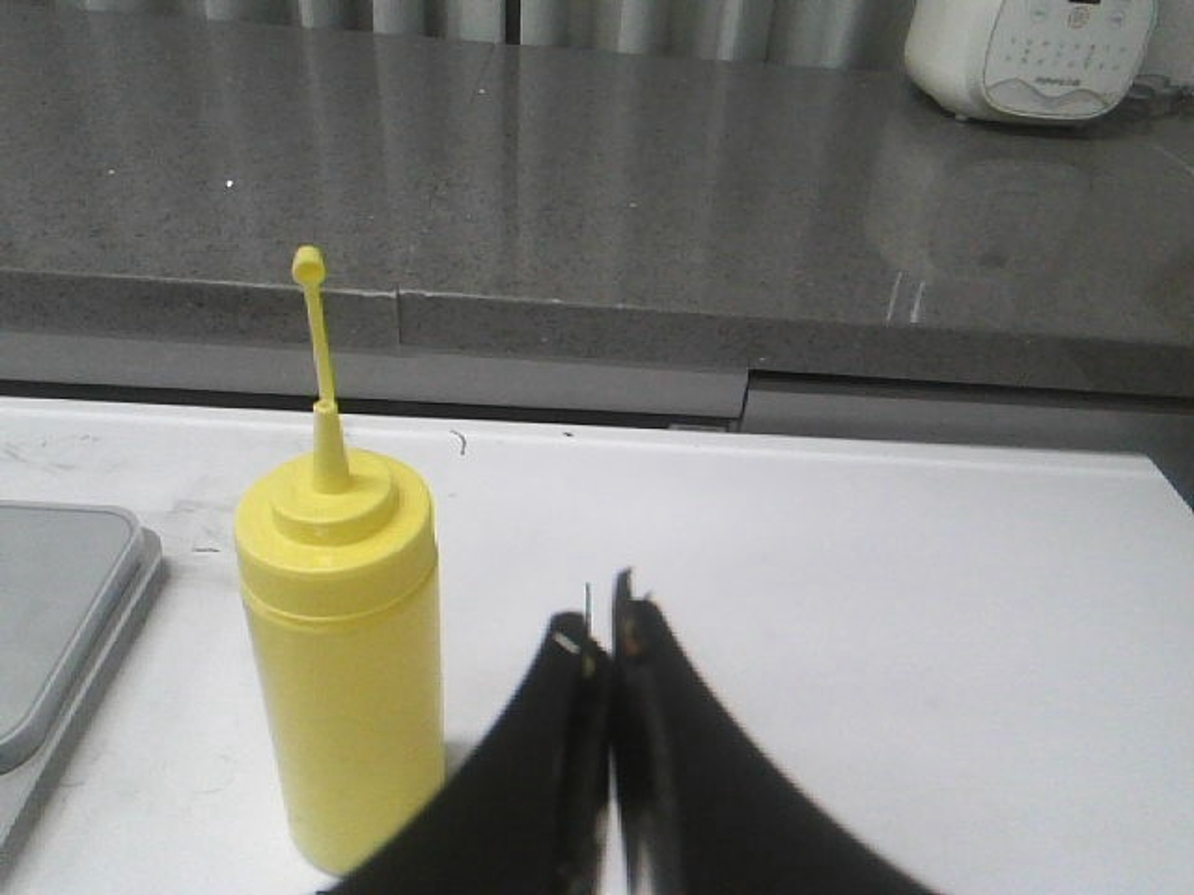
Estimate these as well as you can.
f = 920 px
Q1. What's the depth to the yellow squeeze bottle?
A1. 0.276 m.

